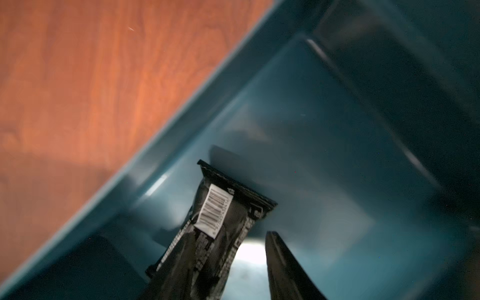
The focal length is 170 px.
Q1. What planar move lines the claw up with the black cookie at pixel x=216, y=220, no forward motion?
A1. 1.1 centimetres left and 1.2 centimetres up

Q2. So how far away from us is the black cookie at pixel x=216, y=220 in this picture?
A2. 9.4 centimetres

